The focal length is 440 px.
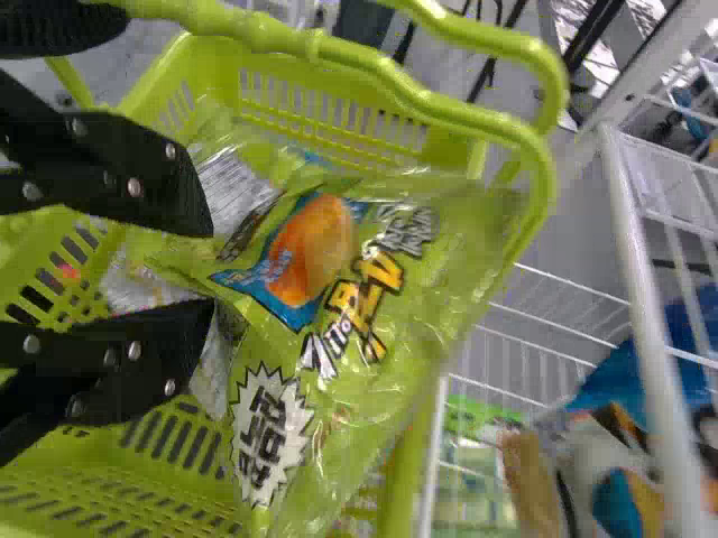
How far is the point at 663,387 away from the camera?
0.604 ft

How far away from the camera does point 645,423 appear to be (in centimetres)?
32.4

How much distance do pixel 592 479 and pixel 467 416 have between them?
0.36 meters

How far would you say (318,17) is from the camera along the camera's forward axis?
2.01 meters

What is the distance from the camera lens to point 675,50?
260mm

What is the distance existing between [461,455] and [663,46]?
1.884ft

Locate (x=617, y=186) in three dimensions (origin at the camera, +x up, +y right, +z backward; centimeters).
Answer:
(4.7, 15.0, -26.0)

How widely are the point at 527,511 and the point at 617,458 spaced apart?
0.11 metres

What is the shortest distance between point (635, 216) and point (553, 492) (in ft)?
0.85

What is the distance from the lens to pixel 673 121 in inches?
95.58

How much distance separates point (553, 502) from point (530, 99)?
226.6cm

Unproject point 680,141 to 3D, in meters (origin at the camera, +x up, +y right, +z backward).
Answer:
(0.664, 1.677, -2.321)

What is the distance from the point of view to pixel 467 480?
0.64m

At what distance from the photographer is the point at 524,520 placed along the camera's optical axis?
399 mm

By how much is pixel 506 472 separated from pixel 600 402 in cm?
12.5

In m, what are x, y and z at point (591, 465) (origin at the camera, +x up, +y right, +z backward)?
(-0.158, 0.179, -0.345)

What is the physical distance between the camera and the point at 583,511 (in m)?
0.34

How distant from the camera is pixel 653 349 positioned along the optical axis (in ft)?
0.64
